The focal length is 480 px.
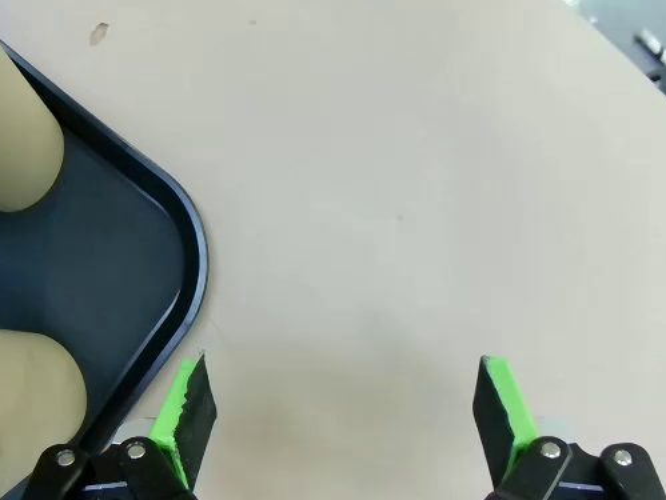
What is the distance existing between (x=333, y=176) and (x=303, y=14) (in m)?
0.107

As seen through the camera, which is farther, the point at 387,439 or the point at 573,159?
the point at 573,159

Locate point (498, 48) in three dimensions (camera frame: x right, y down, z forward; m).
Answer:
(0.109, -0.132, 0.288)

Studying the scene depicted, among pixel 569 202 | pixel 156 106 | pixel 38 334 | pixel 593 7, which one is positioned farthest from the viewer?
pixel 593 7

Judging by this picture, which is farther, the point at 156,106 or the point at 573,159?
the point at 573,159

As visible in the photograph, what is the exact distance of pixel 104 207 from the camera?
0.792 feet

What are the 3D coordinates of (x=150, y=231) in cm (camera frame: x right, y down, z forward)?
(-9.6, -0.9, 24.3)

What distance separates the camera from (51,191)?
238 millimetres

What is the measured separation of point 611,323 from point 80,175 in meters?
0.331

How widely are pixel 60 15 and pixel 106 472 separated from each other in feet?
0.943

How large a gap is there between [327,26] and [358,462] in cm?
25.3

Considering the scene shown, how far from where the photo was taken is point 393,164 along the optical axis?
0.874ft

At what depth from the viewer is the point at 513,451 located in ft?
0.336

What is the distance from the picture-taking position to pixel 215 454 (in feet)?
0.768

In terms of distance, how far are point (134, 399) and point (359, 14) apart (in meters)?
0.259

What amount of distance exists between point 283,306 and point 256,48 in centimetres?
15.0

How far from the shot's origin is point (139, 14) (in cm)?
26.1

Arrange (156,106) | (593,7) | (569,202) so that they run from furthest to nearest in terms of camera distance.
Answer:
(593,7)
(569,202)
(156,106)

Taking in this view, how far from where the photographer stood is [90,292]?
0.234m

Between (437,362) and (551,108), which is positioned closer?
(437,362)

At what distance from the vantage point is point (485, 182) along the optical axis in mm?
272

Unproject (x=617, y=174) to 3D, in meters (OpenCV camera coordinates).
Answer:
(0.193, -0.050, 0.287)

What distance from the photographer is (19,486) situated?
0.689 feet
